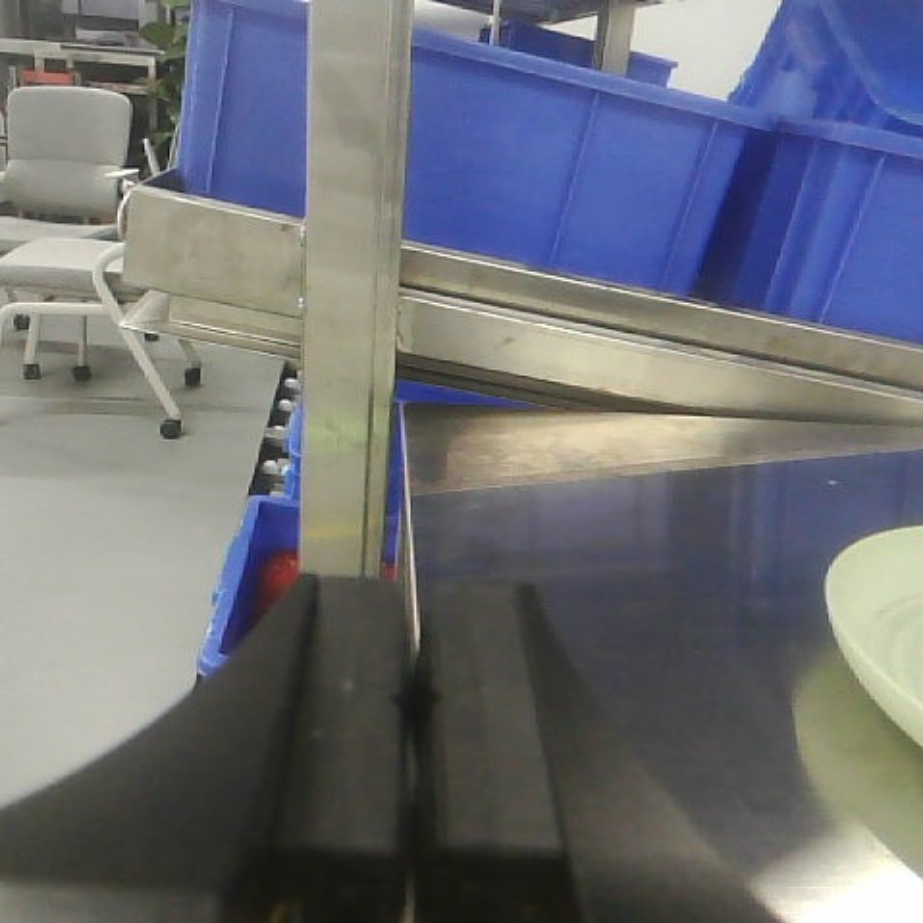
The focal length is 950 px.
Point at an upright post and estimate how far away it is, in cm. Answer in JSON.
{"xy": [355, 290], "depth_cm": 62.7}
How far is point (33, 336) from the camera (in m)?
2.725
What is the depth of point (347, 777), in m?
0.079
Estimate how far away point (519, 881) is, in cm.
6.9
